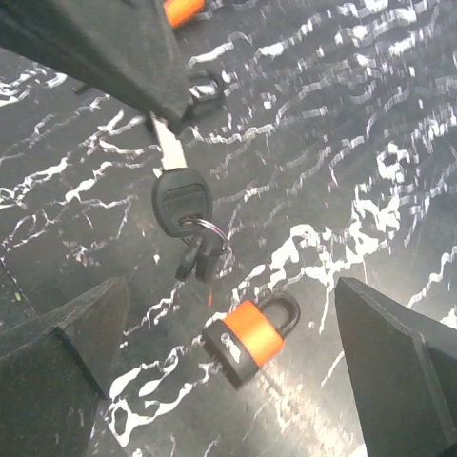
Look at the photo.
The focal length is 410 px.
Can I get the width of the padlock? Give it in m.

0.042m.

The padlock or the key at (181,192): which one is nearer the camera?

The key.

